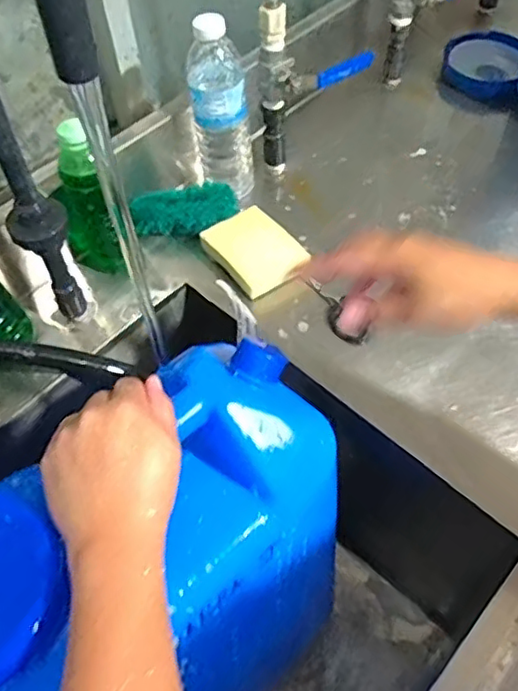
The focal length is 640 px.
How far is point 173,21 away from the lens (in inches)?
29.93

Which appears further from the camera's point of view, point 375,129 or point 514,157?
point 375,129

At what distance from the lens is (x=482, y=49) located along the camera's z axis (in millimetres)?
874

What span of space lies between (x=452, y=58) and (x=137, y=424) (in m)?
0.739

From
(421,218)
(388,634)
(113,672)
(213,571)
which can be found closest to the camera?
(113,672)

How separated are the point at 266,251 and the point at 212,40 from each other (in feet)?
0.712

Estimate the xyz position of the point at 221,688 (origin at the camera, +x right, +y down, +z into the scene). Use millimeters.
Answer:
(-45, 410, 771)

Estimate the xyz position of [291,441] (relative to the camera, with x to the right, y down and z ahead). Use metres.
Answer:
(0.023, 0.068, 0.455)

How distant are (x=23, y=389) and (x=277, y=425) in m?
0.314

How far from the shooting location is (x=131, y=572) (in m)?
0.349

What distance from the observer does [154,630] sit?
0.335 meters

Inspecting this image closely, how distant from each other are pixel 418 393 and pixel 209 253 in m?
0.274

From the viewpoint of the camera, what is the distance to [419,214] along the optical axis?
2.399ft

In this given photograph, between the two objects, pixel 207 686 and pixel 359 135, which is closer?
pixel 207 686

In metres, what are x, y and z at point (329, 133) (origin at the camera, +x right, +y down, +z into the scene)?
(0.092, -0.278, 0.824)

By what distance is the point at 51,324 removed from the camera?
2.290ft

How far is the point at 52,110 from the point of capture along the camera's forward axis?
0.744 m

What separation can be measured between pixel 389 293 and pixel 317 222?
1.113 feet

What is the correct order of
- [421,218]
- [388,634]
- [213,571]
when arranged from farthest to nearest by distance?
[388,634] → [421,218] → [213,571]

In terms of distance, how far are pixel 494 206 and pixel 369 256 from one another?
376 millimetres

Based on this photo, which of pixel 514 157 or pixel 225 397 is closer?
pixel 225 397

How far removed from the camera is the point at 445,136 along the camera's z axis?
0.849m

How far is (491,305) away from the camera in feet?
1.317
